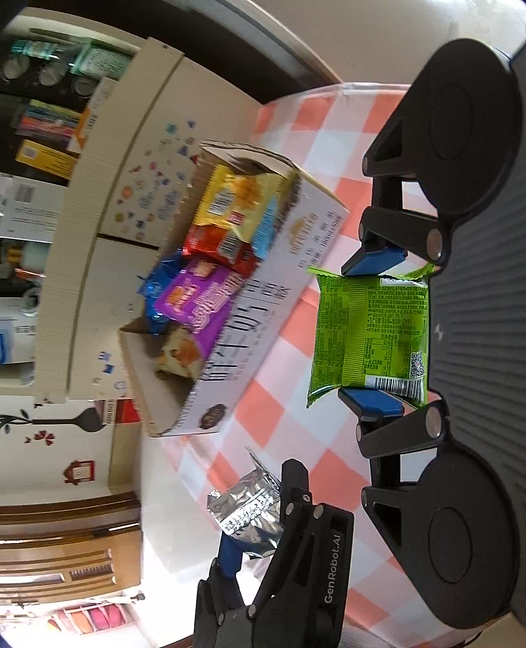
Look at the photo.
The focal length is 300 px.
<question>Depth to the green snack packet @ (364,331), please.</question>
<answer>About 13 centimetres</answer>
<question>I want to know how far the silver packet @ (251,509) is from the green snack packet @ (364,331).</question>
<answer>About 13 centimetres</answer>
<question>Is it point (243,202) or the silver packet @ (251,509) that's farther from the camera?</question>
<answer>Point (243,202)</answer>
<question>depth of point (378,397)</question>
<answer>About 11 centimetres</answer>
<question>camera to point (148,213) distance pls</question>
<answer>About 35 centimetres</answer>
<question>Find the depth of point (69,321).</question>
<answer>About 34 centimetres</answer>
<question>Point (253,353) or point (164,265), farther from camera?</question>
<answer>Point (164,265)</answer>
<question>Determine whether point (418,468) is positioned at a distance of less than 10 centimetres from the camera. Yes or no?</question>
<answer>No</answer>
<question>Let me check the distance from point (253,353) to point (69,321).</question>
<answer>About 27 centimetres</answer>
